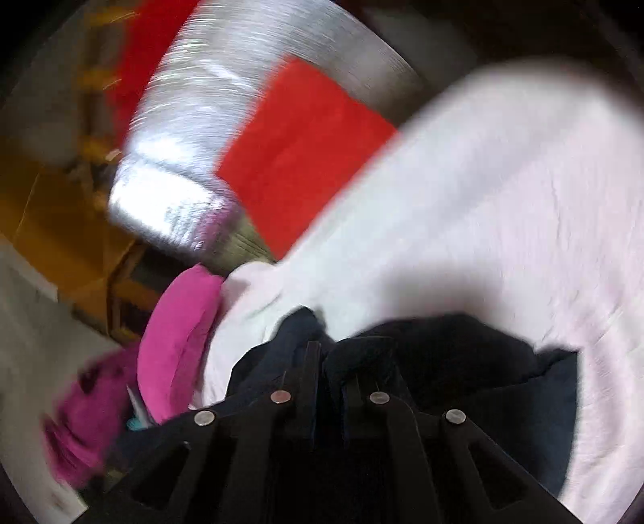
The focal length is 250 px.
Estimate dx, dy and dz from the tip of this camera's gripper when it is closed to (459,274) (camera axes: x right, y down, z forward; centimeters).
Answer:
(10.2, -4.3, 4.4)

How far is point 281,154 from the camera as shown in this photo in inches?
19.98

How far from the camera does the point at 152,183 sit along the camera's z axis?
2.142 feet

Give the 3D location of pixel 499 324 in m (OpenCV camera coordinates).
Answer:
(0.112, 0.027, 0.129)

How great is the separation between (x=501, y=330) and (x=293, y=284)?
1.100 ft

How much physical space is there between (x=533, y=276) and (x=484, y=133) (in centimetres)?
19.8

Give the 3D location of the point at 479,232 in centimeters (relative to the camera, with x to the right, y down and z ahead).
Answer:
(12.5, -4.1, 17.0)

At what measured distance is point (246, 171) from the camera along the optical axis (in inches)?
22.86

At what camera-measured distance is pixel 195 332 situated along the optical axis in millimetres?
428

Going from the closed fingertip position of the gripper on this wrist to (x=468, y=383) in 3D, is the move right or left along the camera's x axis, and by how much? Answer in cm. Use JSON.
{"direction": "right", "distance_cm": 8.2}

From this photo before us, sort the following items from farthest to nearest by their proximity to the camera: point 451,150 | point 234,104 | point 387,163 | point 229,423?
point 234,104 > point 387,163 > point 451,150 > point 229,423

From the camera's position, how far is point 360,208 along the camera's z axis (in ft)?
1.15

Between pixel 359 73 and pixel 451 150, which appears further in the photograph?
pixel 359 73

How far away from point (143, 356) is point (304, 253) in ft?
1.59

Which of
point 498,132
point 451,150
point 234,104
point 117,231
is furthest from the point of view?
point 117,231

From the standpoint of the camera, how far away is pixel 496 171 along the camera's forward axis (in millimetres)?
176

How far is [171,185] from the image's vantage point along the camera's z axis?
67.5 cm

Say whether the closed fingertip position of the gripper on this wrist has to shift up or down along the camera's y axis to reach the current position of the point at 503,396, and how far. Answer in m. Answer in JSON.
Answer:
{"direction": "down", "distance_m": 0.021}

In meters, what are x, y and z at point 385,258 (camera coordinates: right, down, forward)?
(0.063, -0.025, 0.258)

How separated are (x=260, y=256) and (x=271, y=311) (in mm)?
512

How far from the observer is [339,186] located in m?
0.46

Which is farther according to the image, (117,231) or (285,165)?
(117,231)

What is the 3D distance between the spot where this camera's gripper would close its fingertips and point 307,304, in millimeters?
222

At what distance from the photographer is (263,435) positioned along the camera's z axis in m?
0.06

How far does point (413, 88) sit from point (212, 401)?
962mm

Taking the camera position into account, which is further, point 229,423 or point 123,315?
point 123,315

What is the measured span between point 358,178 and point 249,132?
344 mm
